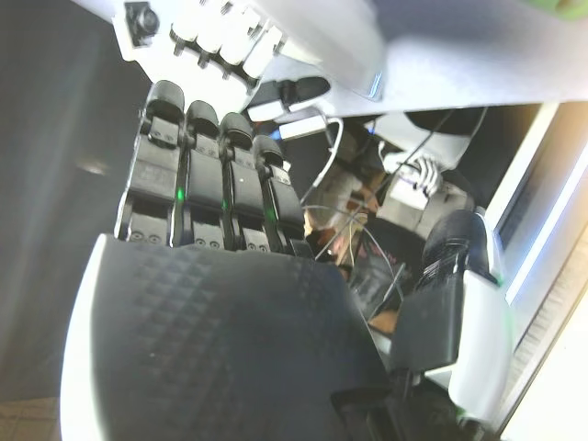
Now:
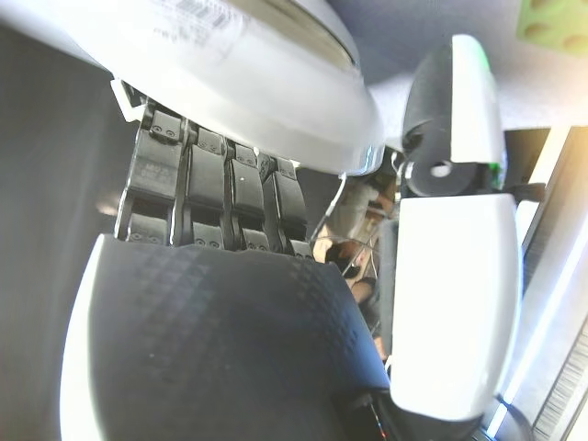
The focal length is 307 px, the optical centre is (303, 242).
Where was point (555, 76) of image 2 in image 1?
[556, 46]
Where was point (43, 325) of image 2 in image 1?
[12, 277]
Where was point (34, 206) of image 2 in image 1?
[11, 150]
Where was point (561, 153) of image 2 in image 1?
[544, 147]
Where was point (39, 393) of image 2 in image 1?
[1, 348]
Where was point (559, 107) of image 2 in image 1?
[554, 82]
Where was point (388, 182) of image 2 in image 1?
[373, 175]
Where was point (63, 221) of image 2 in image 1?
[42, 171]
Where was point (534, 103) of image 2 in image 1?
[532, 76]
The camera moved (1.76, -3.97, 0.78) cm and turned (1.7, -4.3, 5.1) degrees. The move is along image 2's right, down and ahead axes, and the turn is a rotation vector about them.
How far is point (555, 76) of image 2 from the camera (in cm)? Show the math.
Match in image 1: (556, 46)
Lens distortion: too large to triangulate
Depth ≈ 18.1 cm
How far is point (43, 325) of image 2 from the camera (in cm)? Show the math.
Match in image 1: (12, 277)
Lens distortion: too large to triangulate
Depth ≈ 68.8 cm
